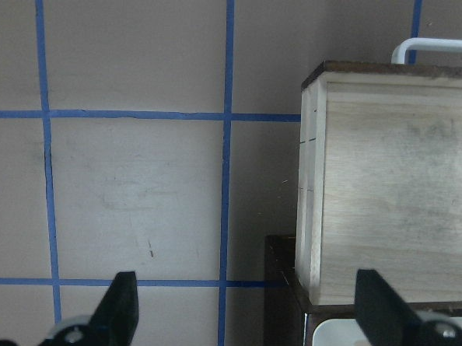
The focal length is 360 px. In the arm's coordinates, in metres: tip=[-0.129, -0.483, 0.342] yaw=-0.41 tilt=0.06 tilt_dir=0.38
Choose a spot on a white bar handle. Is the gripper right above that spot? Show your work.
White bar handle: pixel (414, 43)
Spot straight below the gripper: (224, 172)
Offset right in the picture ≈ 0.179 m
Offset up in the picture ≈ 0.139 m
Picture right, in the arm's axes = (cos(yaw), sin(yaw)) = (cos(-0.41), sin(-0.41)) = (0.917, -0.399)
Picture up, in the arm's axes = (-sin(yaw), cos(yaw)) = (0.399, 0.917)
Move = offset right × picture right + offset up × picture up = 0.179 × (0.917, -0.399) + 0.139 × (0.399, 0.917) = (0.220, 0.056) m
Target = tip + move = (-0.129, -0.483) + (0.220, 0.056) = (0.091, -0.427) m
Length of the move = √(0.220² + 0.056²) = 0.227 m
Lined up (within 0.02 m)? 0.227 ≥ 0.02, so no
